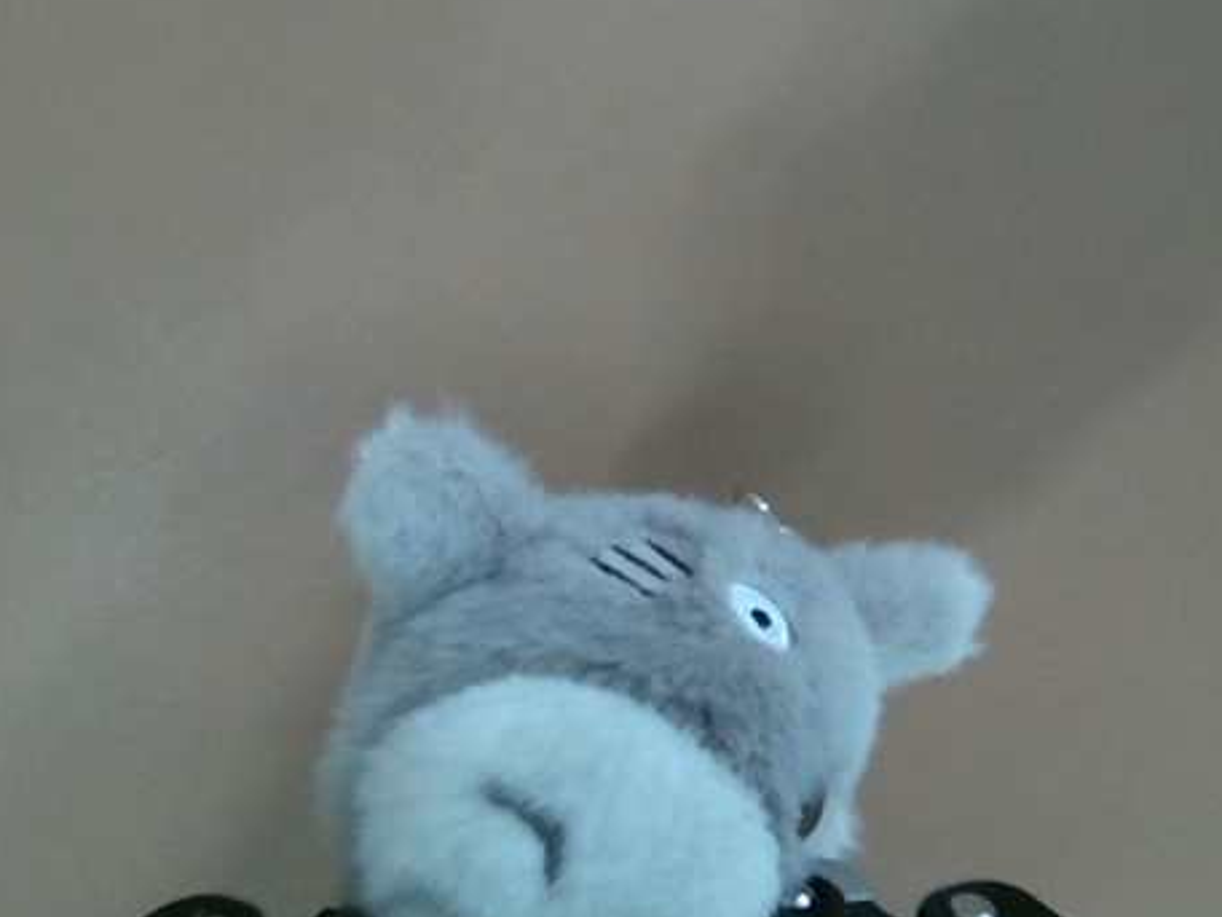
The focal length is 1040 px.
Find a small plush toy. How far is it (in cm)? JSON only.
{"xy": [604, 730], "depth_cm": 10.0}
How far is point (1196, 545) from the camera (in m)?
0.252
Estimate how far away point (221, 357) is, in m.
0.231
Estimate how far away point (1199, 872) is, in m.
0.279
